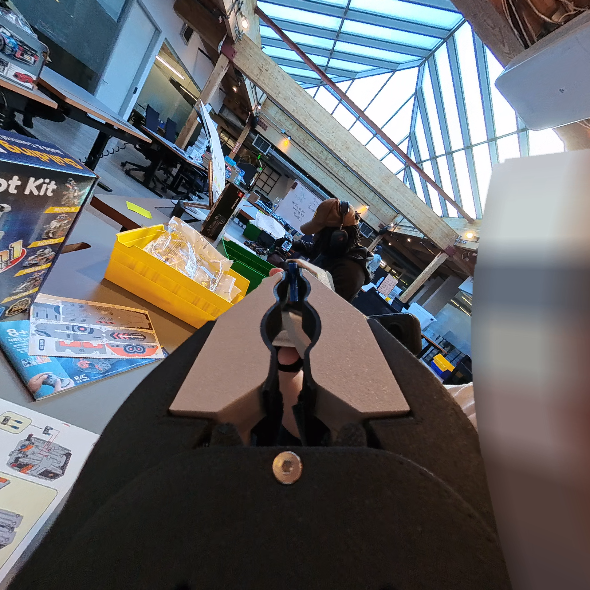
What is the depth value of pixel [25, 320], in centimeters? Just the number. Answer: 34.0
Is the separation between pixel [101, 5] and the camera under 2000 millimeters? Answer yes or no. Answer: no
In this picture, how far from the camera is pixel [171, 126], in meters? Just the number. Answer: 4.995
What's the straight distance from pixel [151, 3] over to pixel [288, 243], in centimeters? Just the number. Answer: 645.6
